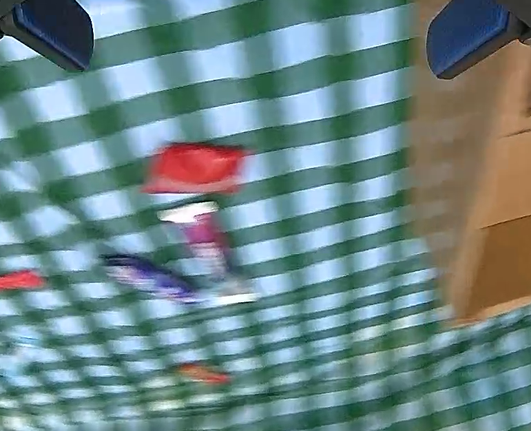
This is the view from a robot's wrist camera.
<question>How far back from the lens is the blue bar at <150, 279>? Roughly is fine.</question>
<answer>494 mm.</answer>
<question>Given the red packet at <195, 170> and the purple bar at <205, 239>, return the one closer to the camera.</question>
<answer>The red packet.</answer>
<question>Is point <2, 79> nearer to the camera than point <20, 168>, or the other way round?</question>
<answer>Point <2, 79>.</answer>
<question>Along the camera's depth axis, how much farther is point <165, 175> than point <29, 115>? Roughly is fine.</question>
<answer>61 mm.</answer>
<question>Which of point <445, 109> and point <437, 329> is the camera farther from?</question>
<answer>Point <437, 329>.</answer>
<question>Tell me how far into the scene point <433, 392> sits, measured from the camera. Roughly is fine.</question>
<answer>695 mm.</answer>
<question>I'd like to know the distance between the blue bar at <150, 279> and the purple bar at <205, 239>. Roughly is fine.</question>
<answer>71 mm.</answer>
